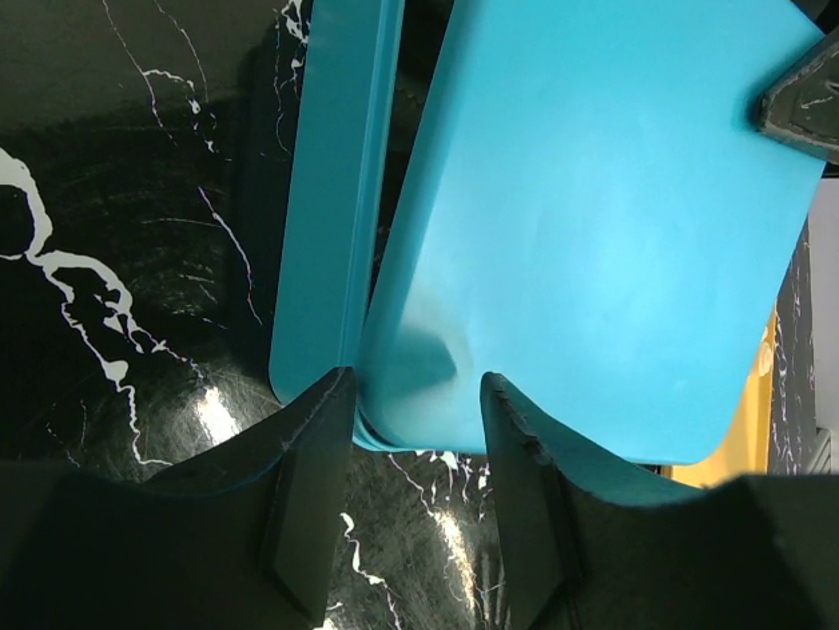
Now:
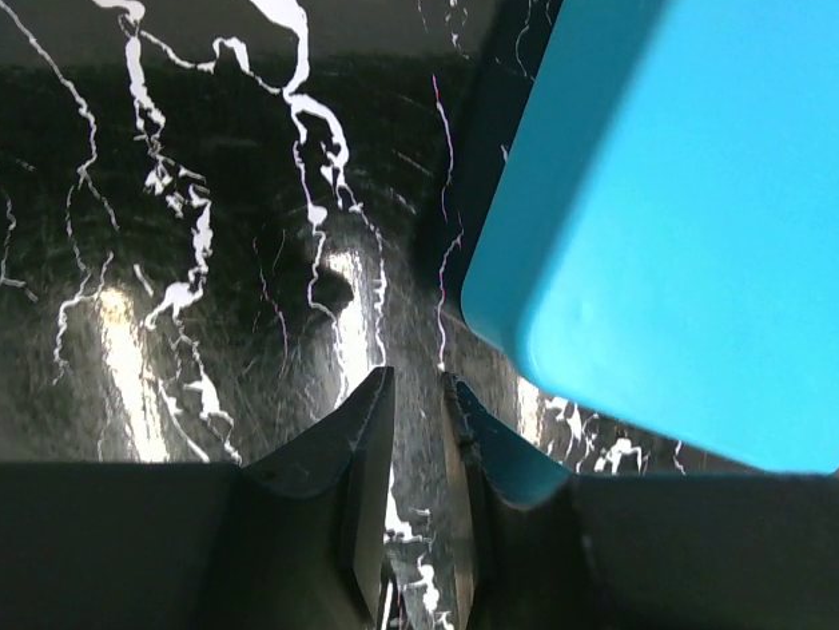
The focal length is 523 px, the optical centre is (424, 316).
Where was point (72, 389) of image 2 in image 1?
out of view
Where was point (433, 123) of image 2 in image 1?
[216, 234]
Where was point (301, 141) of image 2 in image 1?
[68, 300]
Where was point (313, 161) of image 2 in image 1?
[91, 317]
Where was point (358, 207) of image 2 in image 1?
[162, 346]
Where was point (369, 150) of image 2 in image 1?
[154, 284]
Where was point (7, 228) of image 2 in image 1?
out of view
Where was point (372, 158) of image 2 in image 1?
[160, 291]
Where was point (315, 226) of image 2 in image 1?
[119, 383]
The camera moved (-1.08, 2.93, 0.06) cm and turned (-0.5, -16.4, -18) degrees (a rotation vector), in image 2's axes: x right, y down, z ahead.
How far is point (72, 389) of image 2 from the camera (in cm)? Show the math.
Same point in image 1: out of view, so can't triangulate
Depth by eye ≈ 17.8 cm
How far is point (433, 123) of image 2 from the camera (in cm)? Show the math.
Same point in image 1: (216, 234)
Lens distortion: small
Corrected for the turn = (216, 234) rotated by (0.5, 16.4, 18) degrees = (406, 200)
Disparity in y = 200 − 123 = 77 px
Pixels from centre = 200 − 316 = -116 px
Depth = (focal length × move down − pixels from centre × move ahead) ÷ disparity = (523 × 2.93 − (-116) × 0.06) ÷ 77 = (1532.39 − (-6.96)) ÷ 77 = 1539.35 ÷ 77 = 20.0 cm
